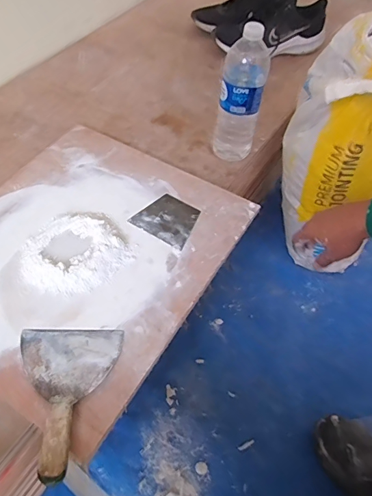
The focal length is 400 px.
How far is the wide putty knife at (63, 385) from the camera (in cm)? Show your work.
Edges: (58, 329), (56, 483)
True span parallel to the image plane ≈ 19.8 cm
Apparent span = √((58 - 56)² + (483 - 329)²) = 154 px
Distance from the camera = focal length × true span / apparent span = 400 × 19.8 / 154 = 51.4 cm
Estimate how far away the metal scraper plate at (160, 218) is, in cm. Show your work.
Edges: (129, 219), (183, 248)
True span parallel to the image plane ≈ 10.9 cm
Apparent span = √((183 - 129)² + (248 - 219)²) = 61 px
Distance from the camera = focal length × true span / apparent span = 400 × 10.9 / 61 = 71.5 cm
